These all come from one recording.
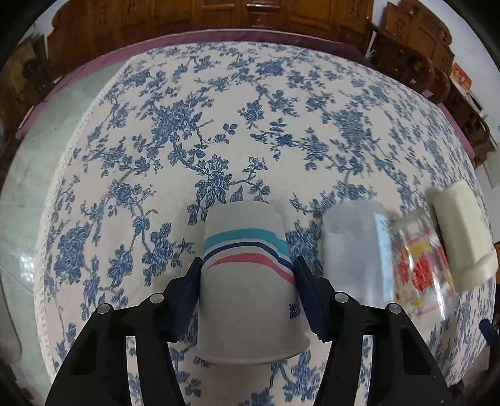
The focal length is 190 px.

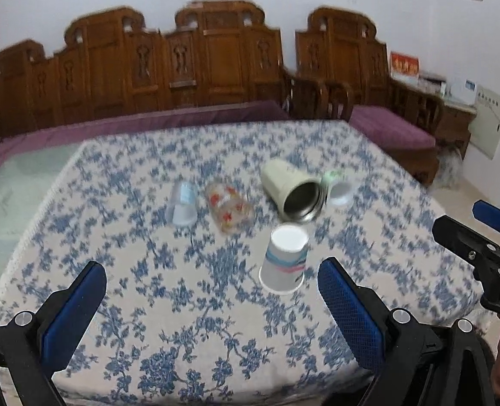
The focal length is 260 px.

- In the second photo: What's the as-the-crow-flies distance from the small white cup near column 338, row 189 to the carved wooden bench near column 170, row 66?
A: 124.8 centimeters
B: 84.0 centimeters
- A: 124.8 centimeters
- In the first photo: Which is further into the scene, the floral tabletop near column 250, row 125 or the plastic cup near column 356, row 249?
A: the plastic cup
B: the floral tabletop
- B: the floral tabletop
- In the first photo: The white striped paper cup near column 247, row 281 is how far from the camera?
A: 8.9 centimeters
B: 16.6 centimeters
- A: 8.9 centimeters
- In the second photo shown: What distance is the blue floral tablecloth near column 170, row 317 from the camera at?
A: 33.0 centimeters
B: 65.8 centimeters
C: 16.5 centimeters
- A: 33.0 centimeters
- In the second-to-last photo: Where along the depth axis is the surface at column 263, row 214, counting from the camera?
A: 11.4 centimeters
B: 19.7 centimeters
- A: 11.4 centimeters
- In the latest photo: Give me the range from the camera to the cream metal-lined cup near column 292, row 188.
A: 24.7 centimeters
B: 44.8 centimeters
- B: 44.8 centimeters
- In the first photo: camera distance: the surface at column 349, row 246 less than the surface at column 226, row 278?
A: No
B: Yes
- A: No
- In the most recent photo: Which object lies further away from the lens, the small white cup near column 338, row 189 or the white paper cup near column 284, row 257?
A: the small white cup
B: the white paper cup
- A: the small white cup
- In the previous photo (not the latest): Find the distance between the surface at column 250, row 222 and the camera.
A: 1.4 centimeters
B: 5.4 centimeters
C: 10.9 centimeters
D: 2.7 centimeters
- C: 10.9 centimeters
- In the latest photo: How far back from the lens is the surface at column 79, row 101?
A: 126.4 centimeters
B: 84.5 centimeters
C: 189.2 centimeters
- A: 126.4 centimeters
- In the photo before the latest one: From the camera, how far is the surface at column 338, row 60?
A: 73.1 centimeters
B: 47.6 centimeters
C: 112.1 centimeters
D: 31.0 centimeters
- D: 31.0 centimeters
